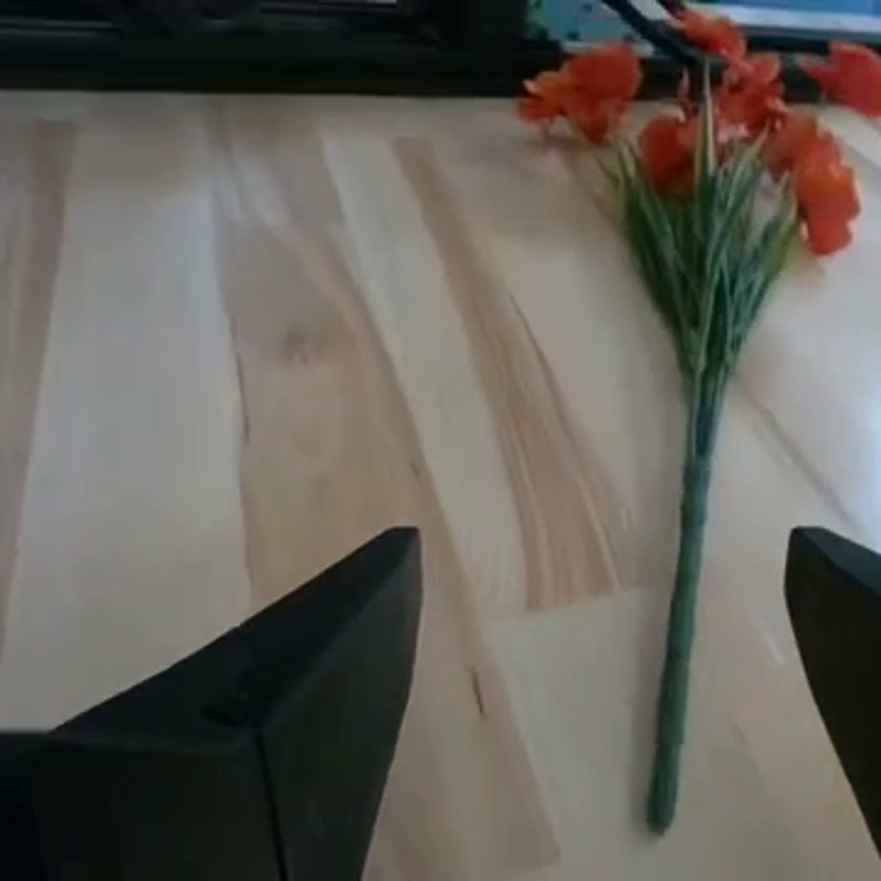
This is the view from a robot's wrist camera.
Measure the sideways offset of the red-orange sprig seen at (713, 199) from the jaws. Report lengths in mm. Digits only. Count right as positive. +47
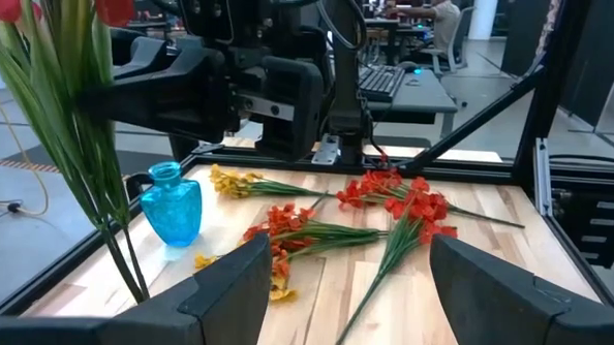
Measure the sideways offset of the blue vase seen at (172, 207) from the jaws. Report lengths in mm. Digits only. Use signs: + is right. -232
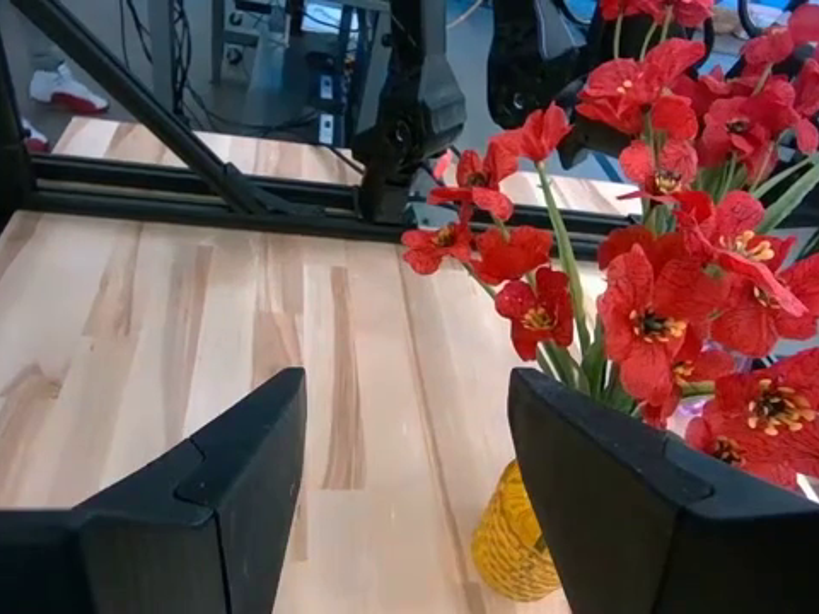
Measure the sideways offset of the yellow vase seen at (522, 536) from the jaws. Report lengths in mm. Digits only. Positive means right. +79
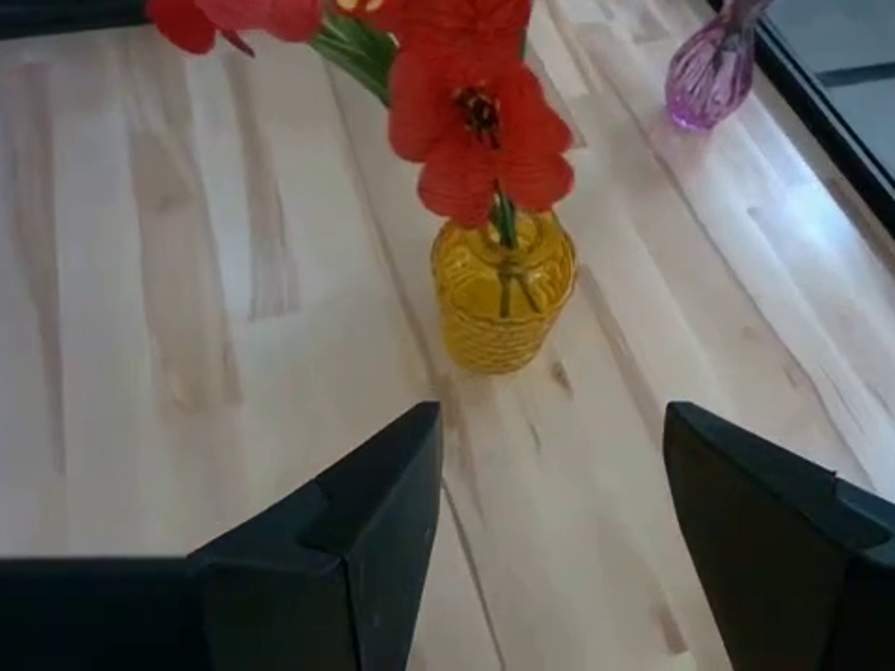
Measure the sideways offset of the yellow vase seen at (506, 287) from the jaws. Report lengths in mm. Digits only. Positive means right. -14
